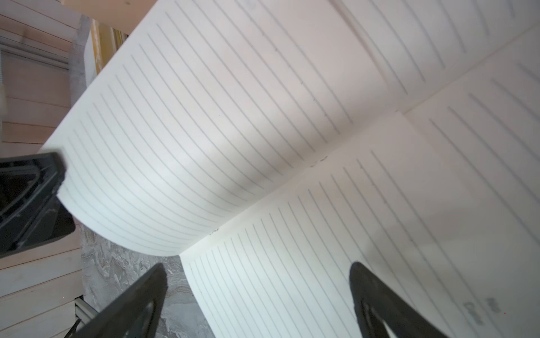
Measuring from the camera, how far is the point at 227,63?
0.320 ft

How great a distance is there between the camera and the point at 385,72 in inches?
3.54

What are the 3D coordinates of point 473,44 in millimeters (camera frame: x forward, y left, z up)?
(80, -90, 48)

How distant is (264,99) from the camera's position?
0.096 meters

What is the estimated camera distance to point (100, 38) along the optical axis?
305 mm

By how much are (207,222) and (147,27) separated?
0.403 ft

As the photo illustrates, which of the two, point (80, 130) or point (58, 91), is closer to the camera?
point (80, 130)

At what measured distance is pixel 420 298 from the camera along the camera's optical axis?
0.103m

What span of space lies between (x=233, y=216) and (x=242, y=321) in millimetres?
78

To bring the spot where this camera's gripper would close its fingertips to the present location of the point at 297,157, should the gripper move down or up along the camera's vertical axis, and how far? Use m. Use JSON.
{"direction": "up", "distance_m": 0.056}

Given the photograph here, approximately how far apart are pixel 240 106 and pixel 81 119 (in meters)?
0.110

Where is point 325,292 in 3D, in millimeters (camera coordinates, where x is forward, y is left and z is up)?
(127, -44, -79)

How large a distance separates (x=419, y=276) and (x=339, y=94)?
4.02 inches

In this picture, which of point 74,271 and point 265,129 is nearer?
point 265,129

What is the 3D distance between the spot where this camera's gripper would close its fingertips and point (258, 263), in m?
0.047

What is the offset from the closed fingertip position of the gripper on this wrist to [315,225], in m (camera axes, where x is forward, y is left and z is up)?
(0.033, -0.037, 0.013)

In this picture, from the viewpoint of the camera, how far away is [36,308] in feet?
1.694

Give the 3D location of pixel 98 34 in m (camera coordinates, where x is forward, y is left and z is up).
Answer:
(0.307, 0.263, 0.202)

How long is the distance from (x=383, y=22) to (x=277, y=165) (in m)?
0.080

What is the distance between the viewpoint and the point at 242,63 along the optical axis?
0.096 meters

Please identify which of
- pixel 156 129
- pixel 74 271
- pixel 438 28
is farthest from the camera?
pixel 74 271

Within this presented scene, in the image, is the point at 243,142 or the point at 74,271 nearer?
the point at 243,142

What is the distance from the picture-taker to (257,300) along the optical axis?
14.0cm

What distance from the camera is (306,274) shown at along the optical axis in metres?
0.131

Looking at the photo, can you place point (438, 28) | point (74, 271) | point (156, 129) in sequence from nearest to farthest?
point (438, 28) → point (156, 129) → point (74, 271)

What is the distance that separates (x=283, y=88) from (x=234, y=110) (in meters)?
0.028

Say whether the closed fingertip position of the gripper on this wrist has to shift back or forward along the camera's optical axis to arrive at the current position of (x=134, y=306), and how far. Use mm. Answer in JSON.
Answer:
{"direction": "back", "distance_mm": 24}
